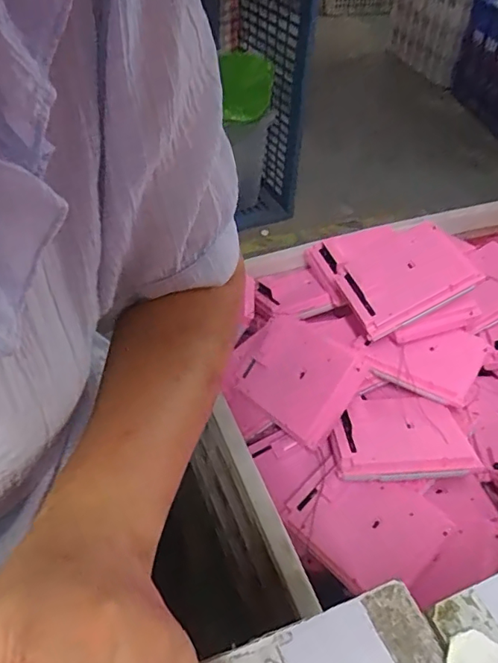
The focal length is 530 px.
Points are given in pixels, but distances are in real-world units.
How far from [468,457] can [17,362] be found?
52.8 cm

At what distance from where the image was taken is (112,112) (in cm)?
22.2

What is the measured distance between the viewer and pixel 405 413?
2.185ft

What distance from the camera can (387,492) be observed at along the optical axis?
2.061 ft

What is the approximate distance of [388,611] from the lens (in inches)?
10.92

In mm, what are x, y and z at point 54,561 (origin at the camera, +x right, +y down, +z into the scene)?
(-69, 82, 187)

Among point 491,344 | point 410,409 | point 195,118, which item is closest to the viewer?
point 195,118

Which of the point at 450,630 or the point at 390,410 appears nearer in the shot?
the point at 450,630

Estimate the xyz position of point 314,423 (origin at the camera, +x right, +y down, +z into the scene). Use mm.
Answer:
(82, 116, 663)

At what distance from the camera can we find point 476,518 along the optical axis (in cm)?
63.9

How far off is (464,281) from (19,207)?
58.9cm

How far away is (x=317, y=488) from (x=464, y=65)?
2.42m

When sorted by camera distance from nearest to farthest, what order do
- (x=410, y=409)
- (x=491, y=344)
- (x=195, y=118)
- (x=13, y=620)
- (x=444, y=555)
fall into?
(x=13, y=620), (x=195, y=118), (x=444, y=555), (x=410, y=409), (x=491, y=344)

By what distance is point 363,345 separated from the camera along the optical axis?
74.8 cm

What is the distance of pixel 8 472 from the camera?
9.88 inches

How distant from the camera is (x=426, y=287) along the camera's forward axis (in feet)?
2.25

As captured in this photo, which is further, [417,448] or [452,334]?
[452,334]

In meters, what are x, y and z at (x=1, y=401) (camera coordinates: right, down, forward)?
(-0.108, 0.030, 0.230)

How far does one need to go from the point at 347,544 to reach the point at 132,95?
20.99 inches

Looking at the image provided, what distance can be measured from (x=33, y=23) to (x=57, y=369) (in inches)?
5.79

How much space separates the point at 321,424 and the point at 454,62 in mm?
2410

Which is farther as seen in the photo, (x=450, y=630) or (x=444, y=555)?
(x=444, y=555)

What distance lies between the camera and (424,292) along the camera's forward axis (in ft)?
2.23
